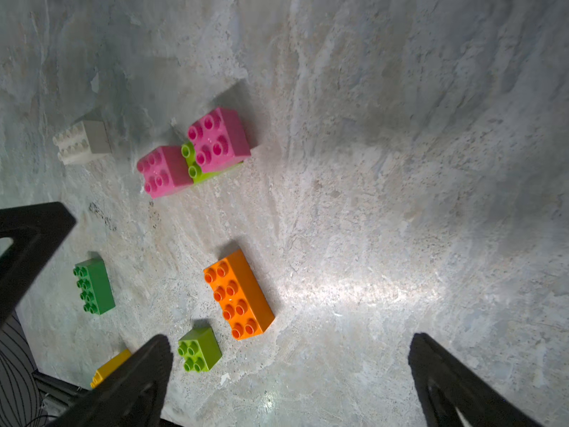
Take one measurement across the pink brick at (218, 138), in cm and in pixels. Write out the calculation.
Physical size ≈ 3.6 cm
Endpoints: (194, 148), (243, 130)
Size in the image = √((243 − 194)² + (148 − 130)²) = 52 px
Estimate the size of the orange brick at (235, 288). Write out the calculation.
Physical size ≈ 6.3 cm
Endpoints: (221, 260), (258, 334)
Size in the image = √((258 − 221)² + (334 − 260)²) = 83 px
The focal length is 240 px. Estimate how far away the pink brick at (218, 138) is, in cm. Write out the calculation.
Depth = focal length × physical size ÷ size in the image = 240 × 3.6 ÷ 52 = 16.6 cm
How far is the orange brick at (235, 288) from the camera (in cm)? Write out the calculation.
Depth = focal length × physical size ÷ size in the image = 240 × 6.3 ÷ 83 = 18.2 cm
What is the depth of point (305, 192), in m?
0.170
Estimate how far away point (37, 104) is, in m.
0.309
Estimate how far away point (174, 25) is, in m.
0.196
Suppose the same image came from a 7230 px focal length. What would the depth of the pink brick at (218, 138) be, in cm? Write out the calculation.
Depth = focal length × physical size ÷ size in the image = 7230 × 3.6 ÷ 52 = 500.5 cm
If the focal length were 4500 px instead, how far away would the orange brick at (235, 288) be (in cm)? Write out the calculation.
Depth = focal length × physical size ÷ size in the image = 4500 × 6.3 ÷ 83 = 341.6 cm
